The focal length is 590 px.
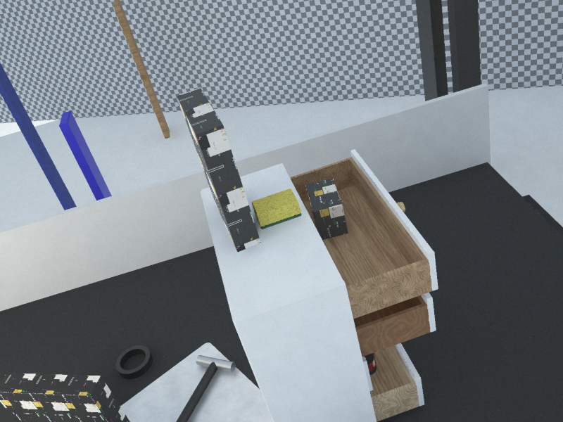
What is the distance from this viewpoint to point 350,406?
1.28 metres

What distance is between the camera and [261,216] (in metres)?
1.26

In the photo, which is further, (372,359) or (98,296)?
(98,296)

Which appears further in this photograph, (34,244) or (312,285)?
(34,244)

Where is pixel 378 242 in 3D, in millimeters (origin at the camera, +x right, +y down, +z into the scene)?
(217, 70, 1331)

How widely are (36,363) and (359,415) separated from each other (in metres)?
1.04

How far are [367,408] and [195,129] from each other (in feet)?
2.32

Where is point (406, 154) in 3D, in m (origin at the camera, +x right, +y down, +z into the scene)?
(0.425, -0.193, 2.018)

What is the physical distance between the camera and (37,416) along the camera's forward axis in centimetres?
148.3

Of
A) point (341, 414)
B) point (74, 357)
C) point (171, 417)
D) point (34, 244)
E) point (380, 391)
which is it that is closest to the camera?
point (341, 414)

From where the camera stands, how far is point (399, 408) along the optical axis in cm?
136.1

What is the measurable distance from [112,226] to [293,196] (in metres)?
0.89

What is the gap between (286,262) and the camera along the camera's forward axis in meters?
1.17

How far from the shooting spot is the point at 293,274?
1.14 meters

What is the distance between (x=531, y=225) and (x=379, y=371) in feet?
2.29

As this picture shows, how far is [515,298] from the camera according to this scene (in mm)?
1580

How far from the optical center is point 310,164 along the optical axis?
1.97 meters
